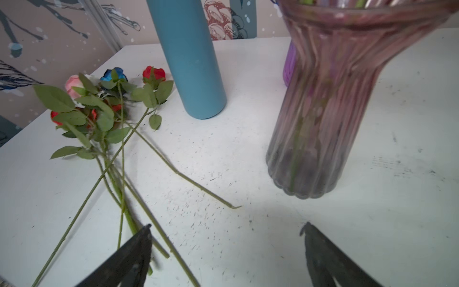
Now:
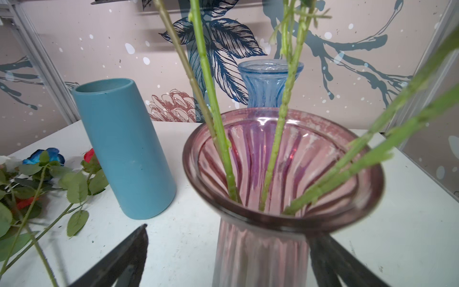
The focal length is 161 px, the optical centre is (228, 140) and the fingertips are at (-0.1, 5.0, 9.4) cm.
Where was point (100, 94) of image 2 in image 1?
out of view
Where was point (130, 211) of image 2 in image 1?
[194, 111]
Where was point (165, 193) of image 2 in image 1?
[218, 99]
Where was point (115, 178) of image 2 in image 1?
[182, 79]
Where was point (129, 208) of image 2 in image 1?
[193, 109]
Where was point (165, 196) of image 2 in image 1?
[219, 100]
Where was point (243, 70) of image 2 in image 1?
out of view
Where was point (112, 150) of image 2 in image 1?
[180, 48]
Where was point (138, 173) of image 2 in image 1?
[200, 74]
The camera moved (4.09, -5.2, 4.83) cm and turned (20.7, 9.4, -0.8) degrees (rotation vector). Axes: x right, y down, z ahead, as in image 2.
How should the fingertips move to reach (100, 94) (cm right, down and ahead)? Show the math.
In image 1: out of view, so can't triangulate
Estimated depth ≈ 18.7 cm
Right of the camera ≈ -15.0 cm
Down from the camera ≈ -5.1 cm
Offset = (right, down, depth) − fingertips = (-15.0, -5.1, 18.7) − (-0.1, 5.0, 9.4) = (-14.9, -10.1, 9.3) cm
Between the fingers? no
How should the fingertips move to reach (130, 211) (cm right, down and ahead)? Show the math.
In image 1: (194, 111)
Lens distortion: small, but non-square pixels can throw off triangulation
Estimated depth ≈ 27.4 cm
Right of the camera ≈ -16.7 cm
Down from the camera ≈ 11.2 cm
Offset = (right, down, depth) − fingertips = (-16.7, 11.2, 27.4) − (-0.1, 5.0, 9.4) = (-16.6, 6.2, 18.0) cm
Between the fingers? no
